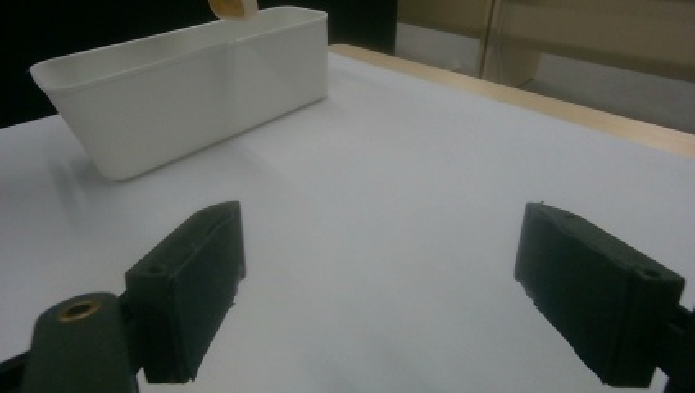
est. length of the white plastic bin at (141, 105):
25.7cm
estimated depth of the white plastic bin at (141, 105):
30.4cm
